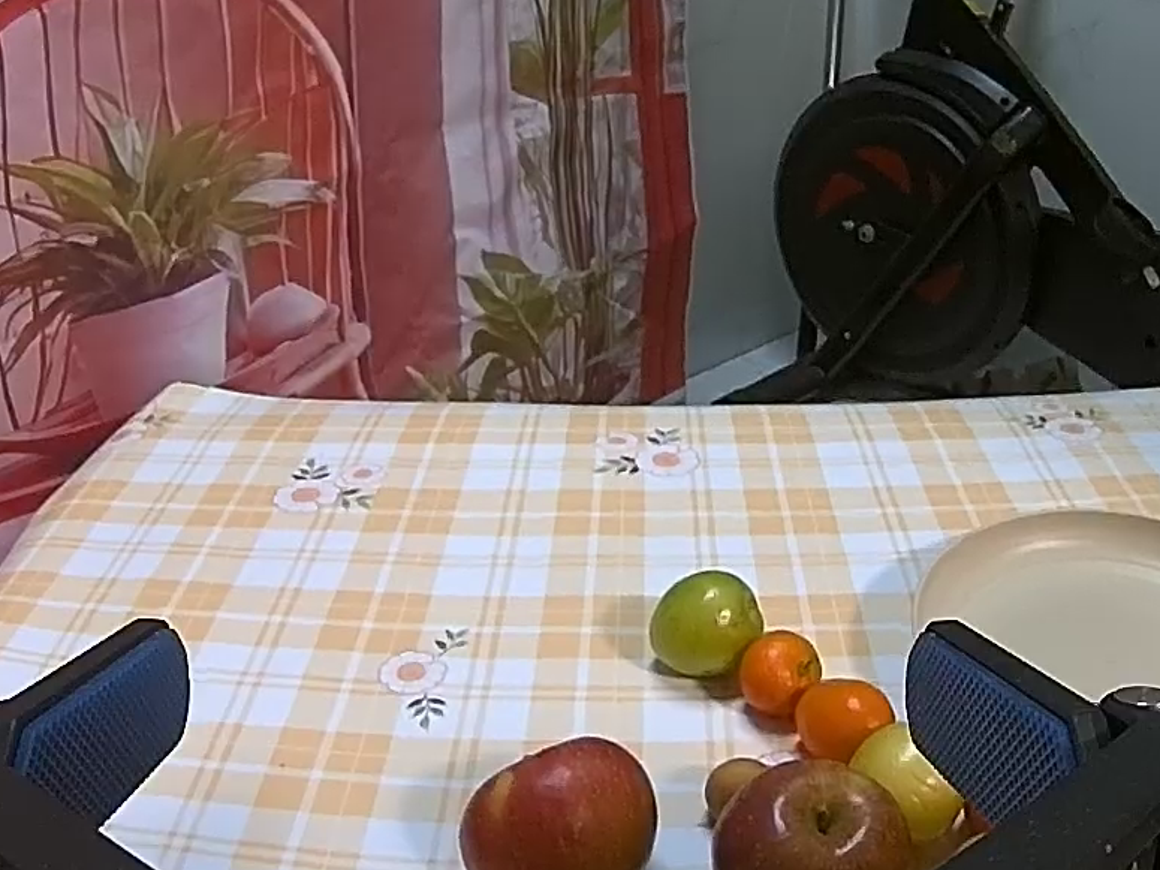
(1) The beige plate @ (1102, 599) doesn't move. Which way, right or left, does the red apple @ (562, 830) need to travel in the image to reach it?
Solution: right
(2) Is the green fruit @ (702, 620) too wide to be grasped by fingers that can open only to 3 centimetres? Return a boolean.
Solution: true
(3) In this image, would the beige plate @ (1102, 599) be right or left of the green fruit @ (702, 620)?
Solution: right
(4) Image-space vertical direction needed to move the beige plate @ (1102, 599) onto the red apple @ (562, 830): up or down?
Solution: down
